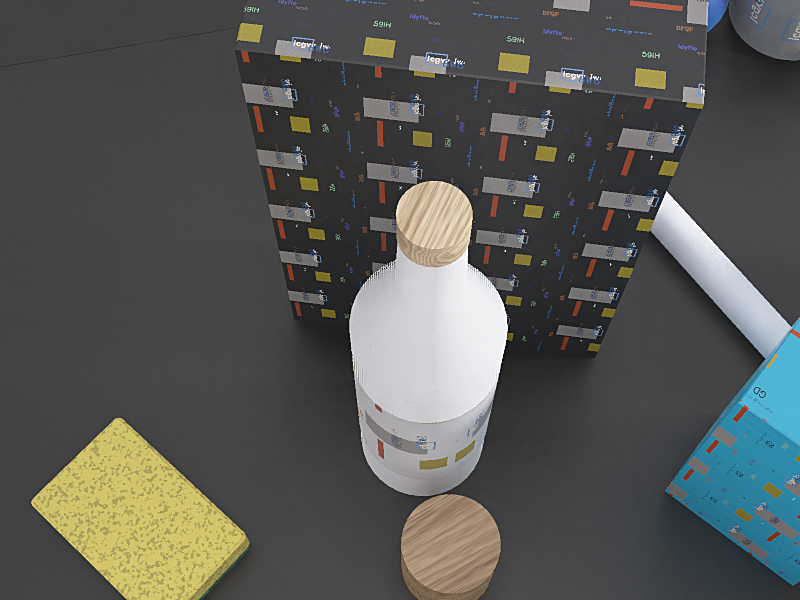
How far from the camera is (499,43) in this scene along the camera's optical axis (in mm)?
496

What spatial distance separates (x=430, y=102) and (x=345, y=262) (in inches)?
7.19

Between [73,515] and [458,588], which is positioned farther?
[73,515]

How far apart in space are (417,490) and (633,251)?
0.668ft

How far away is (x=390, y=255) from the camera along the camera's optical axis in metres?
0.661

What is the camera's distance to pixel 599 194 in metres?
0.566

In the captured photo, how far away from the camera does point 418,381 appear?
0.546 metres

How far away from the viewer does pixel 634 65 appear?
0.492 metres

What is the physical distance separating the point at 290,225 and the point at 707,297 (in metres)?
0.296

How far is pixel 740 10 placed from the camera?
0.837 metres

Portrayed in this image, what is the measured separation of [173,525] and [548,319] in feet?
0.829

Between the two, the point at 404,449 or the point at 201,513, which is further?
the point at 201,513

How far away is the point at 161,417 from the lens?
745mm

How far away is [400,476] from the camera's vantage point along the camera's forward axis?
693 millimetres

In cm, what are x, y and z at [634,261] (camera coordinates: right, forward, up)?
(12.4, 62.6, 2.0)

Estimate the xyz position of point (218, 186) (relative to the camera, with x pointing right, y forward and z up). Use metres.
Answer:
(-0.124, 0.810, 0.078)

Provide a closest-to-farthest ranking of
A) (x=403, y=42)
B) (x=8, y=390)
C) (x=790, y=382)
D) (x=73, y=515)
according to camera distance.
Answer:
(x=403, y=42)
(x=790, y=382)
(x=73, y=515)
(x=8, y=390)
